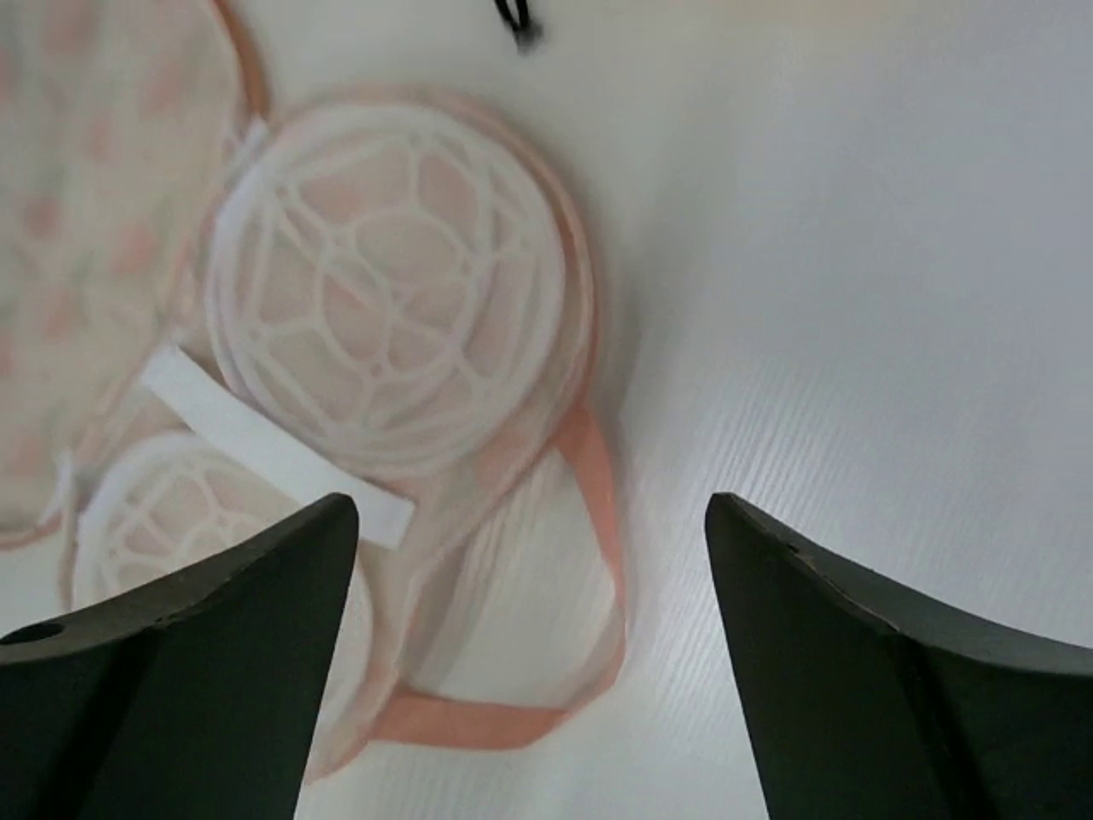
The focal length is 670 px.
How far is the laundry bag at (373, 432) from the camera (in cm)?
31.3
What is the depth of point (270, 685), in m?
0.101
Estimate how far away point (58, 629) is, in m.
0.075
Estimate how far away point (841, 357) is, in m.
0.271
